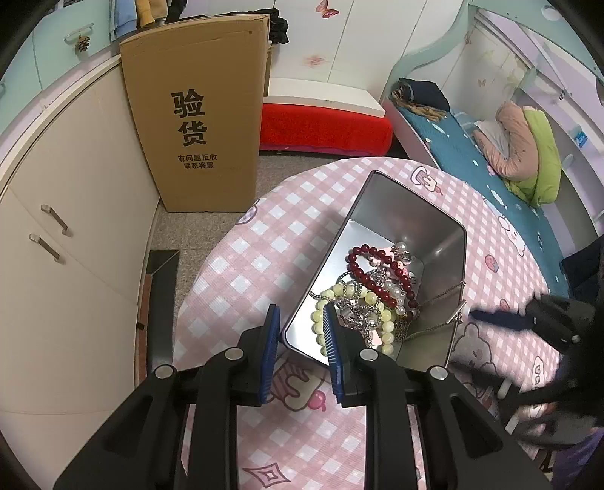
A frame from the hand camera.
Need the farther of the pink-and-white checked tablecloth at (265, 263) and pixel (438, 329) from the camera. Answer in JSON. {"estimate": "pink-and-white checked tablecloth at (265, 263)"}
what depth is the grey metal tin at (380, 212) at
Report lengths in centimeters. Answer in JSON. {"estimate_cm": 20}
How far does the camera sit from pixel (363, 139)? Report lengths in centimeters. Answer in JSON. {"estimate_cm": 118}
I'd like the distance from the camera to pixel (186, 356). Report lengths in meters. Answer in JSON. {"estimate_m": 0.14}
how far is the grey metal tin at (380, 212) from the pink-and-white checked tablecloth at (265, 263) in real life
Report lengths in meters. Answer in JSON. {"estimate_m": 0.11}
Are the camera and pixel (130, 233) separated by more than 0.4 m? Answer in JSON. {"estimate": true}
